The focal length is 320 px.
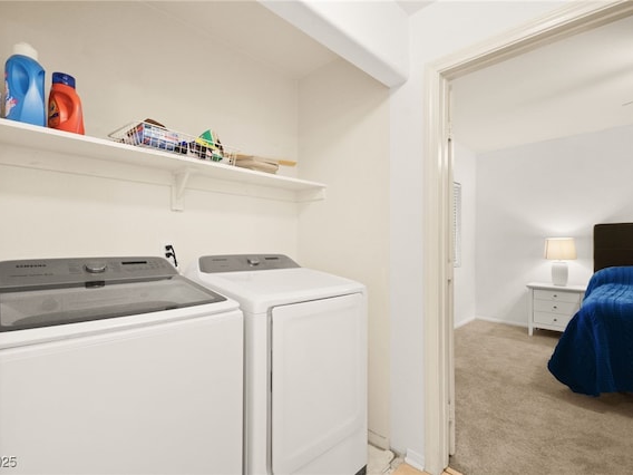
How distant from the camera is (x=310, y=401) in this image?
1.39 meters

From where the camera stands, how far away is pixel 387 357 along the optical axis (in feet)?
6.21

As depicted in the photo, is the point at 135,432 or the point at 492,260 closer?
the point at 135,432

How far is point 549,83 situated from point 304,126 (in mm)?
2222

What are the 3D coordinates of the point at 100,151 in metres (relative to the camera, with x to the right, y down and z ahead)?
(-0.95, -0.38, 1.40)

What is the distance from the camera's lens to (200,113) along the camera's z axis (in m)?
1.95

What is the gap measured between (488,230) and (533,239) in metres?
0.58

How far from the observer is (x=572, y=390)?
2.56 metres

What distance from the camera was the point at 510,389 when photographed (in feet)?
8.63

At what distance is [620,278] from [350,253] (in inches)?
123

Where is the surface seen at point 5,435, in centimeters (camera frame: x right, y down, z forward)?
(-73, 46, 74)

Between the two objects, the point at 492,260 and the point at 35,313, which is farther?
the point at 492,260

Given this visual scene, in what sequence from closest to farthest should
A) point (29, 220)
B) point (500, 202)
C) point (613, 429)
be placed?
point (29, 220) < point (613, 429) < point (500, 202)

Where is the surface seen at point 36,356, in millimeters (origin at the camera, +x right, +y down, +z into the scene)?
(-699, 296, 789)

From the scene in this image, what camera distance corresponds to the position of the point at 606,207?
4029 mm

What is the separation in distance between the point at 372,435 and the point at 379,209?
1.35m

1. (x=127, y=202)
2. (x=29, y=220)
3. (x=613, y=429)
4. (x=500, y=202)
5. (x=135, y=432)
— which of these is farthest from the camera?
(x=500, y=202)

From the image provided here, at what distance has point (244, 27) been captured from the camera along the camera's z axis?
6.33ft

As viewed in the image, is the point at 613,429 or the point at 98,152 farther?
the point at 613,429

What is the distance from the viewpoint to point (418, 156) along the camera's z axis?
5.75ft

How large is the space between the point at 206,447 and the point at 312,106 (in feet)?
7.09

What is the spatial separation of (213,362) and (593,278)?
161 inches

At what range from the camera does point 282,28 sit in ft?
6.34
